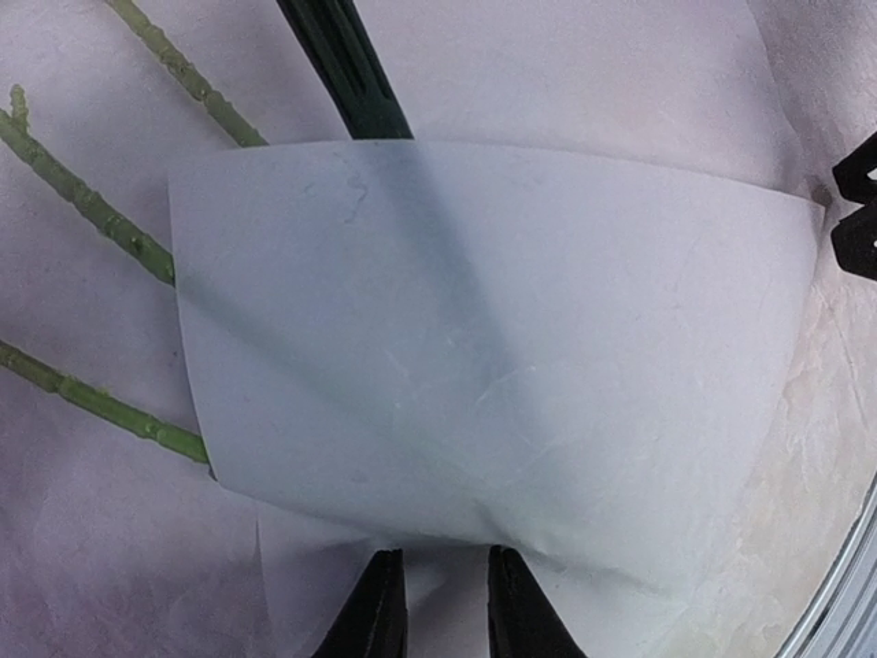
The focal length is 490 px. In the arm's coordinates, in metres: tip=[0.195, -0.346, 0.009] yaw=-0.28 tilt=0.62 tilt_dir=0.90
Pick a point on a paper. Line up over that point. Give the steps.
Paper: at (452, 343)
Going straight down, the gripper lands at: (439, 561)
Error right in the image ≈ 0.004 m
Error up in the image ≈ 0.049 m
Image right, in the arm's axes = (cos(yaw), sin(yaw)) = (cos(-0.28), sin(-0.28)) = (0.961, -0.276)
Image up, in the arm's axes = (-sin(yaw), cos(yaw)) = (0.276, 0.961)
Move = error right × image right + error up × image up = 0.004 × (0.961, -0.276) + 0.049 × (0.276, 0.961) = (0.017, 0.046) m
New position = tip + move = (0.195, -0.346) + (0.017, 0.046) = (0.212, -0.300) m
Distance to move = √(0.017² + 0.046²) = 0.049 m
Already lined up (within 0.02 m)? 0.049 ≥ 0.02, so no
